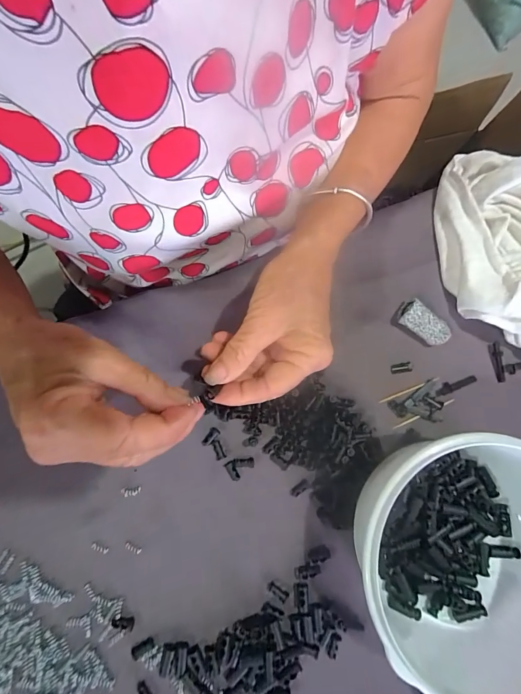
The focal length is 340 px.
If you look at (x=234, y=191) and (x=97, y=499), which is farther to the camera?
(x=97, y=499)

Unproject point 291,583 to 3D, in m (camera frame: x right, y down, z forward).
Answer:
(0.025, 0.193, 0.275)

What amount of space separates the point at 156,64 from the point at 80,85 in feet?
0.11

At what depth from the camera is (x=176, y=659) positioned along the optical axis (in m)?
0.26

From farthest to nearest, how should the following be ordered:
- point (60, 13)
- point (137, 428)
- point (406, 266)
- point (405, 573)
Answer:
point (406, 266)
point (405, 573)
point (137, 428)
point (60, 13)

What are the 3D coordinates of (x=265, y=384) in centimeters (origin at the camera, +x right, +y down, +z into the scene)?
(0.3, 2.5, 22.6)

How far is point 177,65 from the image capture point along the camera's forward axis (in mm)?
151

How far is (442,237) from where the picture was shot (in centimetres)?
32.4

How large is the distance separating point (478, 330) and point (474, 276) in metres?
0.05

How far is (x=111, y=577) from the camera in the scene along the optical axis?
0.27 metres

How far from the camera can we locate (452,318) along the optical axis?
31.4 centimetres

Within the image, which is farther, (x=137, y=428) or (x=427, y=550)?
(x=427, y=550)

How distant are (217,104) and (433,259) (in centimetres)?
24.7

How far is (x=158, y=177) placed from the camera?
7.88 inches

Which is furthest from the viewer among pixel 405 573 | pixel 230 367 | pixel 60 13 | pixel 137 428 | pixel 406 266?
pixel 406 266

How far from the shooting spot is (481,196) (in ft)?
1.02

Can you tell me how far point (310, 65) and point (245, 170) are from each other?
6.4 centimetres

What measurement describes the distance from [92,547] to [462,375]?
1.145 ft

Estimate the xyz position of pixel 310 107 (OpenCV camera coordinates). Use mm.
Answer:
(29, -139, 195)

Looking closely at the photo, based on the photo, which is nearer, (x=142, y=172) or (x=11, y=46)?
(x=11, y=46)

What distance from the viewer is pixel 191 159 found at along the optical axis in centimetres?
19.9

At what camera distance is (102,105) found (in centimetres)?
15.5

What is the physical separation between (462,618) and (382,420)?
15.9 centimetres
